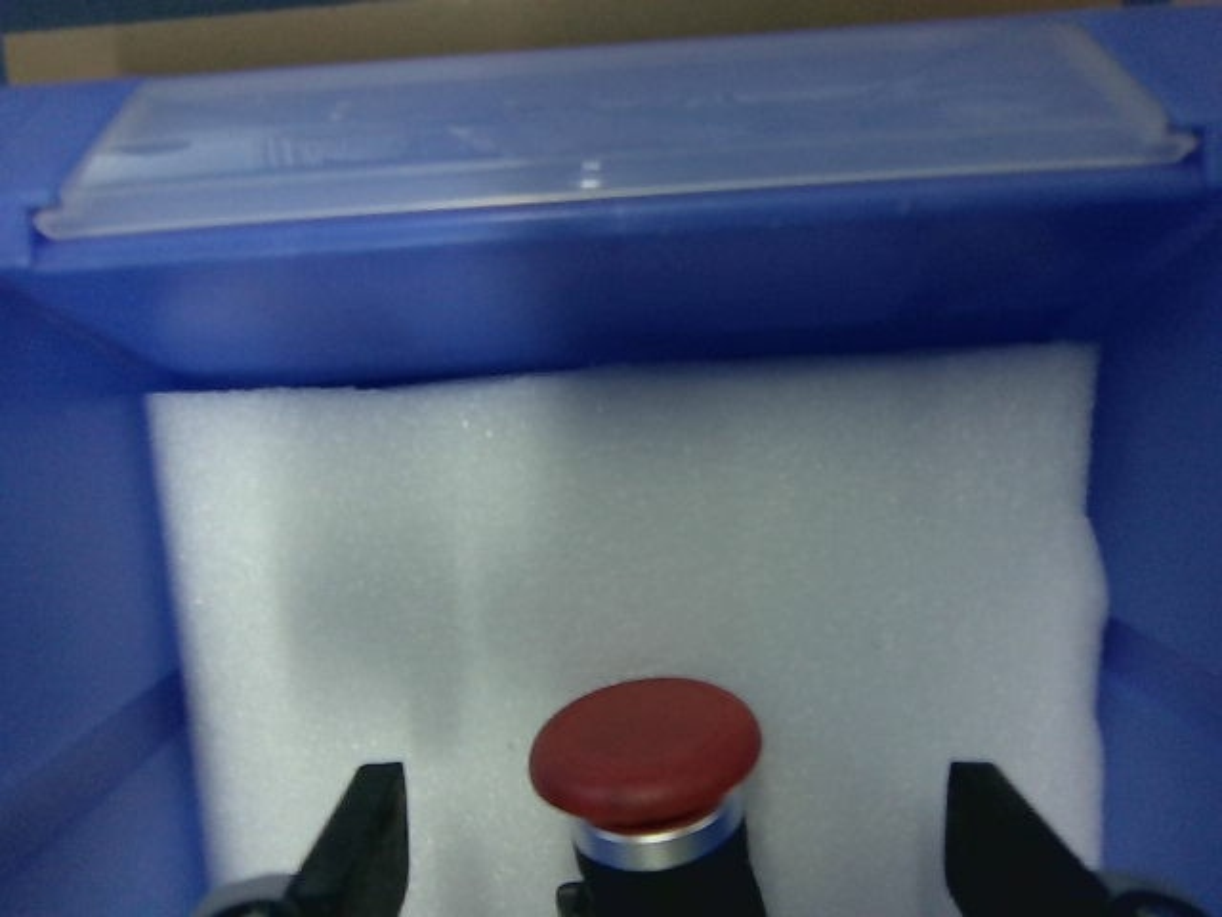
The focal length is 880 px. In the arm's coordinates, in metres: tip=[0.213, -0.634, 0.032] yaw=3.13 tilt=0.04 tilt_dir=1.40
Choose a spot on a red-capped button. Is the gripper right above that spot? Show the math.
Red-capped button: at (648, 751)
Where the gripper would land: (684, 778)
Error right in the picture ≈ -0.006 m
Error up in the picture ≈ 0.004 m
Picture right, in the arm's axes = (cos(yaw), sin(yaw)) = (cos(3.13), sin(3.13)) = (-1.000, 0.012)
Picture up, in the arm's axes = (-sin(yaw), cos(yaw)) = (-0.012, -1.000)
Move = error right * picture right + error up * picture up = -0.006 * (-1.000, 0.012) + 0.004 * (-0.012, -1.000) = (0.006, -0.004) m
Target = tip + move = (0.213, -0.634) + (0.006, -0.004) = (0.219, -0.638) m
Distance to move = sqrt(0.006^2 + (-0.004)^2) = 0.007 m
Lined up (within 0.02 m)? 0.007 < 0.02, so yes
